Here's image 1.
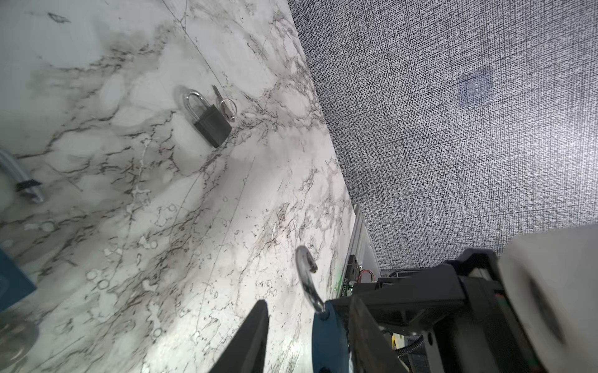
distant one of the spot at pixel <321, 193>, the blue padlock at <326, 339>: the spot at pixel <321, 193>
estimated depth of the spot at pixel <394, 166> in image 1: 60.6 centimeters
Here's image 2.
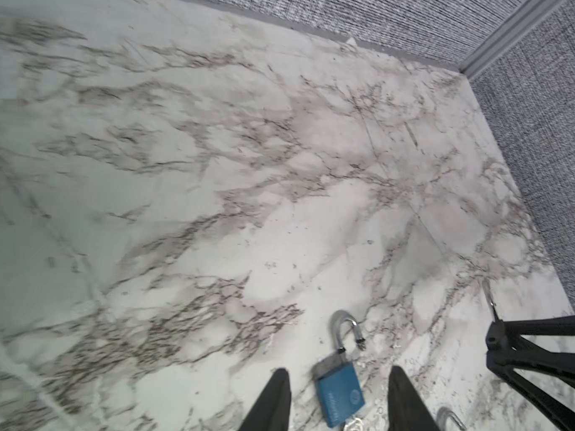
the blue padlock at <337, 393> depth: 22.6 centimeters
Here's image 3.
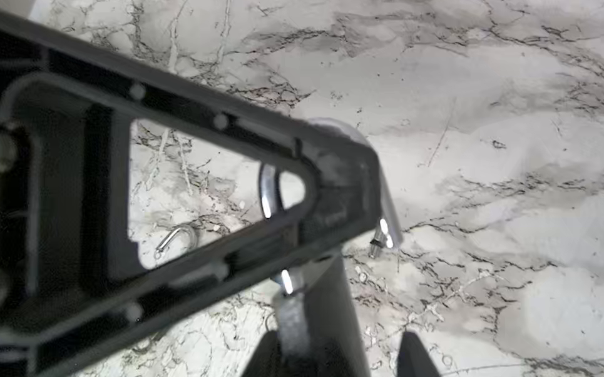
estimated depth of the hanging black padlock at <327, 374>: 9.2 centimeters
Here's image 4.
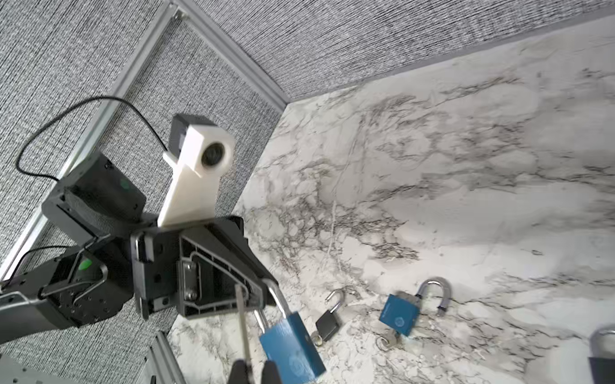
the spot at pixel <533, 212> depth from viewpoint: 35.4 centimeters
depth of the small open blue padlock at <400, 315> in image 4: 36.7 centimeters
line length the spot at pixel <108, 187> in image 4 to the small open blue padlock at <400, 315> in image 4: 33.6 centimeters
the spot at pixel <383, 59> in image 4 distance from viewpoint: 67.1 centimeters
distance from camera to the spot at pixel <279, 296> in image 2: 25.1 centimeters
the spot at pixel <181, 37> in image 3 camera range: 38.6 centimeters
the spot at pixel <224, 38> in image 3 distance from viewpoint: 36.9 centimeters
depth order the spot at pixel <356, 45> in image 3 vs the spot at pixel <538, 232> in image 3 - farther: the spot at pixel <356, 45> in image 3
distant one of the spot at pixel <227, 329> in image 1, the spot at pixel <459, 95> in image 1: the spot at pixel <459, 95> in image 1
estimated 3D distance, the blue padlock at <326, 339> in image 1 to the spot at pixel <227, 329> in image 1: 12.3 centimeters
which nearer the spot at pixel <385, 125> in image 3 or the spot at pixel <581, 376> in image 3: the spot at pixel <581, 376> in image 3
